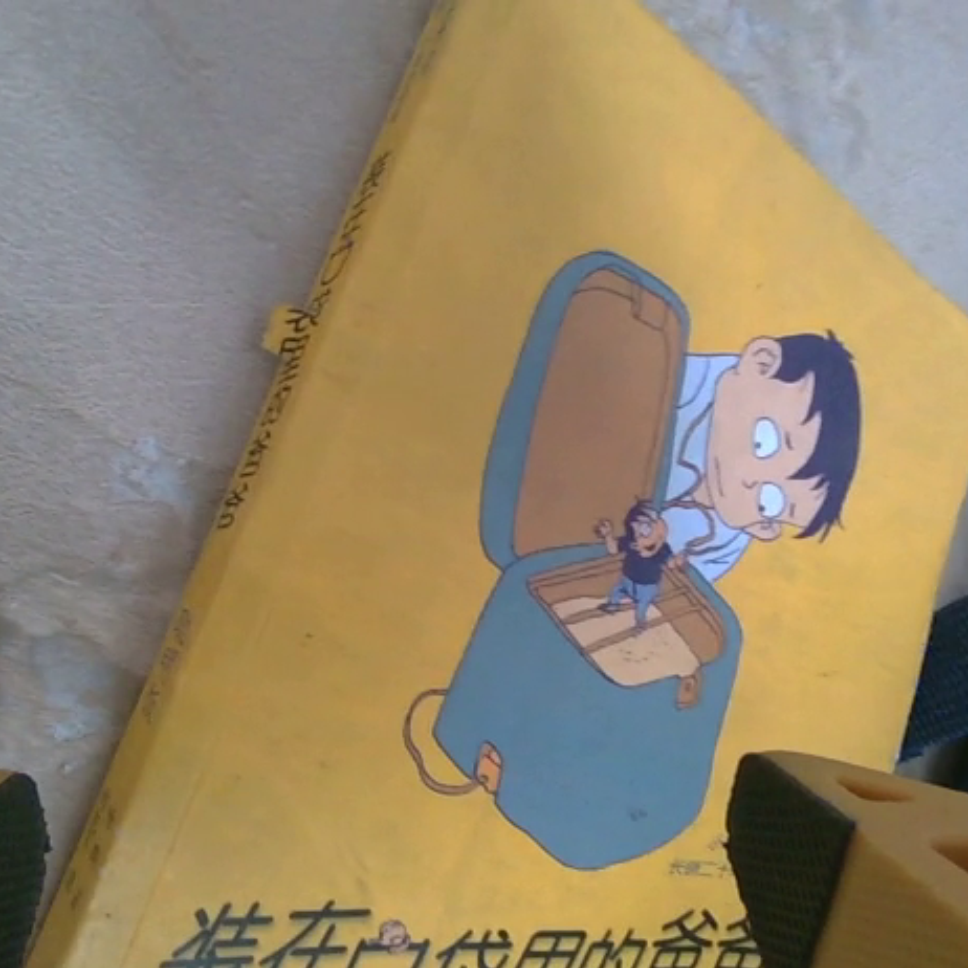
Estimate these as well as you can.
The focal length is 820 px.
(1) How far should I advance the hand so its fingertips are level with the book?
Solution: Approximately 4.7 cm.
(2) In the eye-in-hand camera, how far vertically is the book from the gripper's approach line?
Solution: 1.2 cm up.
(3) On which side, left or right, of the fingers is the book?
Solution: Right.
